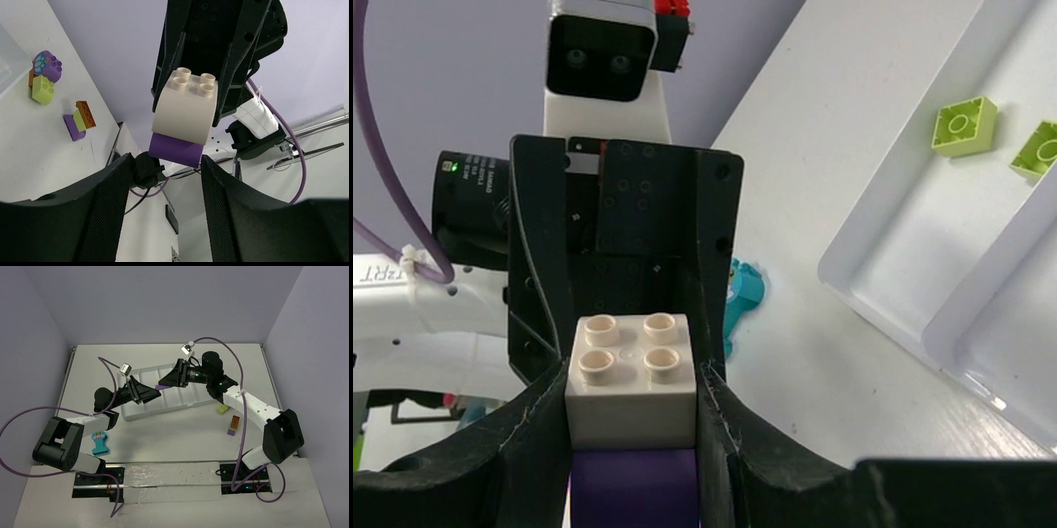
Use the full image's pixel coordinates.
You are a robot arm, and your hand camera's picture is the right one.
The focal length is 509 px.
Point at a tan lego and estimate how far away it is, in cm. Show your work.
Pixel: (628, 375)
Edges: (567, 382), (694, 379)
Size in pixels = sqrt((694 - 567)**2 + (382 - 379)**2) = 127 px
True size ~ 3.1 cm
Distance = focal length * true size / size in pixels = 509 * 3.1 / 127 = 12.4 cm
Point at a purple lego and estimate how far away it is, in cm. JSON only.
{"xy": [634, 496], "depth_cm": 12.3}
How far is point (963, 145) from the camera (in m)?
0.352
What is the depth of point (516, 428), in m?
0.091
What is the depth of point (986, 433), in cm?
31.2
